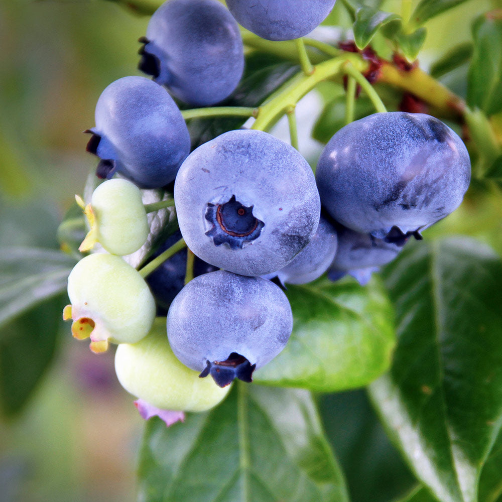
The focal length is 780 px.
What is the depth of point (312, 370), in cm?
10.5
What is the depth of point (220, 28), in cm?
9.2
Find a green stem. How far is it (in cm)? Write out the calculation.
Location: (301, 89)
Edges: (251, 126), (357, 54)
Span in the image = √((357 - 251)² + (126 - 54)²) = 128 px
True span ≈ 1.4 cm
Distance from the camera = focal length × true span / span in the image = 780 × 1.4 / 128 = 8.5 cm
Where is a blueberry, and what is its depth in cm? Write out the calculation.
Location: (392, 173)
Edges: (319, 185), (469, 161)
Span in the image = √((469 - 319)² + (185 - 161)²) = 152 px
True span ≈ 1.6 cm
Distance from the camera = focal length × true span / span in the image = 780 × 1.6 / 152 = 8.2 cm
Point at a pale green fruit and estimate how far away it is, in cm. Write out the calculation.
Location: (164, 375)
Edges: (118, 347), (213, 406)
Span in the image = √((213 - 118)² + (406 - 347)²) = 112 px
True span ≈ 1.2 cm
Distance from the camera = focal length × true span / span in the image = 780 × 1.2 / 112 = 8.4 cm
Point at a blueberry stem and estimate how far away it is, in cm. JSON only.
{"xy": [219, 112], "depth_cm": 8.7}
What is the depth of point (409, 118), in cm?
8.2
